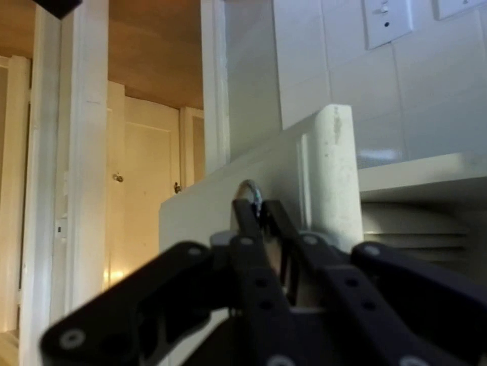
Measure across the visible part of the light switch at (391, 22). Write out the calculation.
True size ~ 6.8 cm
Endpoints: (365, 24), (411, 21)
Size in the image = sqrt((411 - 365)**2 + (24 - 21)**2) = 46 px
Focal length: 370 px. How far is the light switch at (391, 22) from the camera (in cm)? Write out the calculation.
Distance = focal length * true size / size in the image = 370 * 6.8 / 46 = 54.7 cm
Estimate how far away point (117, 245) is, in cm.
305.5
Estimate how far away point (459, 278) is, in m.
0.105
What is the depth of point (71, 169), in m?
1.589
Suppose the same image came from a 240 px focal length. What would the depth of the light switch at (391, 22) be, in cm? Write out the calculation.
Distance = focal length * true size / size in the image = 240 * 6.8 / 46 = 35.5 cm
